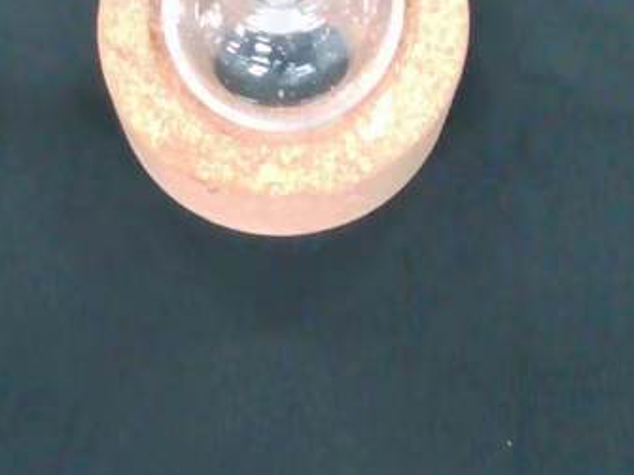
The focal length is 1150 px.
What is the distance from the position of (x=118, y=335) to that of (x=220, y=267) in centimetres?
2.8

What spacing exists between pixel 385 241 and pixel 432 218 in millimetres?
12

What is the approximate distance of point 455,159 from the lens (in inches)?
10.66

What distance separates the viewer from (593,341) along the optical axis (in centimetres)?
26.0

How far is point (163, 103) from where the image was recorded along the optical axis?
0.24 m

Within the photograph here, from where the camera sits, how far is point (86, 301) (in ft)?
0.85

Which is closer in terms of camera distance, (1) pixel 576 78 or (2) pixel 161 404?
(2) pixel 161 404

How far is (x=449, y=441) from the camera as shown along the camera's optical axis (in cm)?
25.4

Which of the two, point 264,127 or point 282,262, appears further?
point 282,262

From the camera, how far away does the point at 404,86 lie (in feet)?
0.80

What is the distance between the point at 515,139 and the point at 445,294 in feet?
0.13

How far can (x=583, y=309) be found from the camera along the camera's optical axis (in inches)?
10.33

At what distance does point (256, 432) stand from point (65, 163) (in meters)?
0.08

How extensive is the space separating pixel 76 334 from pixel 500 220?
3.91 inches

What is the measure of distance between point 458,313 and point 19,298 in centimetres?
9.9

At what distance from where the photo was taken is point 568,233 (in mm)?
267

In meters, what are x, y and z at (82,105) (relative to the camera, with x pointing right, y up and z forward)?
(-0.055, 0.031, 0.272)

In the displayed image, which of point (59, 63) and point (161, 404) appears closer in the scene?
point (161, 404)

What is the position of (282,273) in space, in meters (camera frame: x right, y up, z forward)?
(-0.008, -0.008, 0.262)

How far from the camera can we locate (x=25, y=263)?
0.857ft

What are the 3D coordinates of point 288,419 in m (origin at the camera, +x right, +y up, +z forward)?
(-0.006, -0.040, 0.254)
